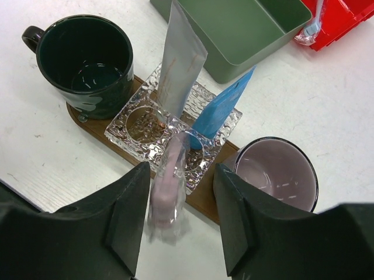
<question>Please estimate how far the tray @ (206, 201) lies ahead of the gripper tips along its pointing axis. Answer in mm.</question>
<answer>about 45 mm</answer>
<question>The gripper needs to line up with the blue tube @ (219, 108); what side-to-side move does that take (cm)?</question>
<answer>right 2.8 cm</answer>
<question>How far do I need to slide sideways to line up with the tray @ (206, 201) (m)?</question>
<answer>right 0.028 m</answer>
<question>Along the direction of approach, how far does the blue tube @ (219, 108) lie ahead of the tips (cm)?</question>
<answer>about 4.8 cm</answer>
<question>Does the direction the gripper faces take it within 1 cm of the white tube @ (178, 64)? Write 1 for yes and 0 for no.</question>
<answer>0</answer>
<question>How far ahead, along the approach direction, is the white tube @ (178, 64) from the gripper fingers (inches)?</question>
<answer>about 2.9 in</answer>
